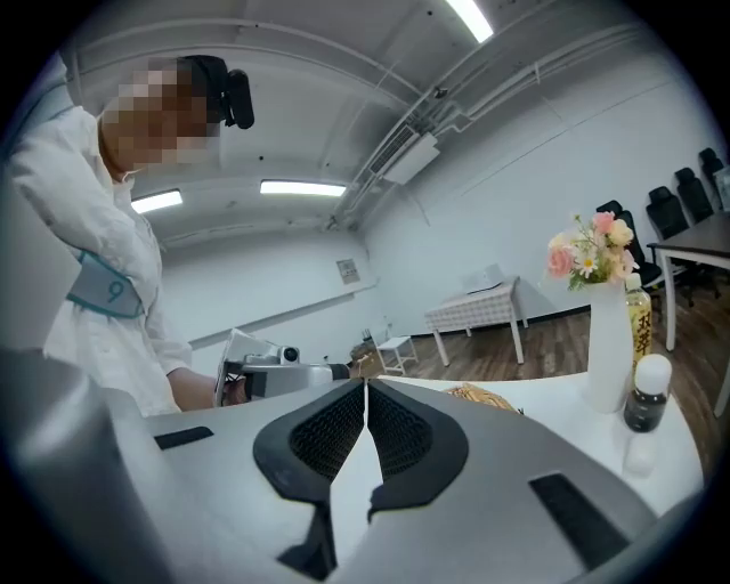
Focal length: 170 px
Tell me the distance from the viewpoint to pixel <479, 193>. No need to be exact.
199 centimeters
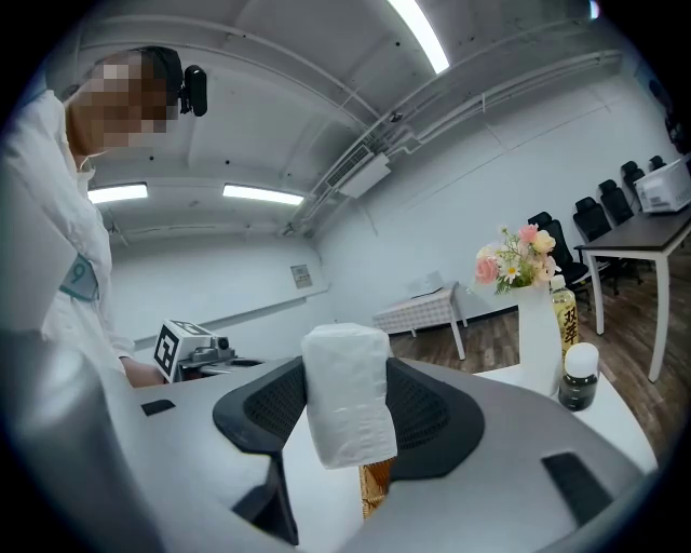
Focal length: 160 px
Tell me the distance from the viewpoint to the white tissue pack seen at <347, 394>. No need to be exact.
8 centimeters
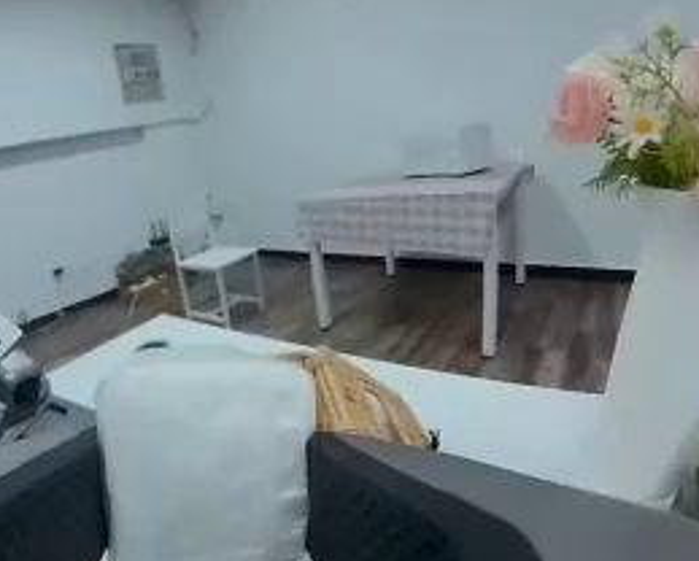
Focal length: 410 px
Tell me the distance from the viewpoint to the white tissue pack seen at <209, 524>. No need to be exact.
10 centimeters
